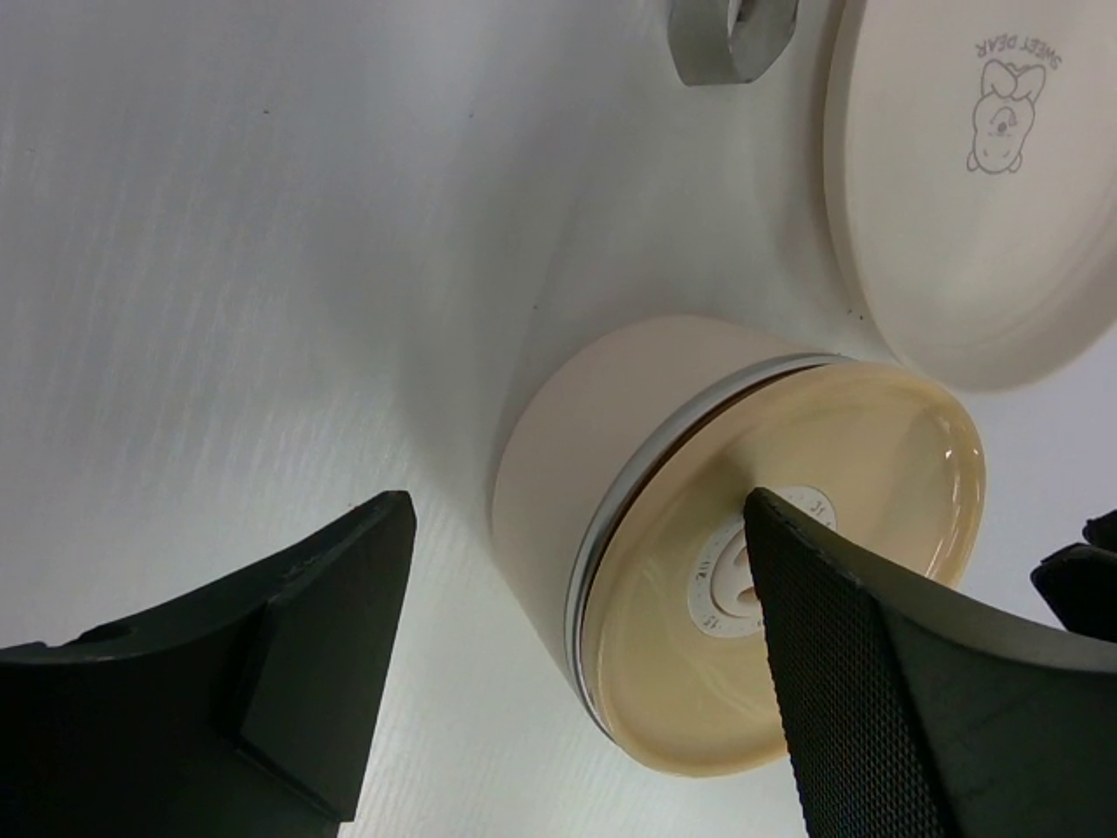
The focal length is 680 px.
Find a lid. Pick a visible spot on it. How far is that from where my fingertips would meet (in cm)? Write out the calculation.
Where the fingertips would meet: at (571, 508), depth: about 14.9 cm
Lid: at (870, 446), depth: about 15.7 cm
Ahead = object depth - fingertip depth = 15.7 - 14.9 = 0.8 cm
Right of the fingertips: about 6.9 cm
Down from the fingertips: about -1.3 cm
Total distance = sqrt(ahead^2 + right^2 + down^2) = sqrt(0.8^2 + 6.9^2 + (-1.3)^2) = 7.1 cm
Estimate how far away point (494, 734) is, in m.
0.238
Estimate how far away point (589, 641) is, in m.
0.146
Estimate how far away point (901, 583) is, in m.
0.092
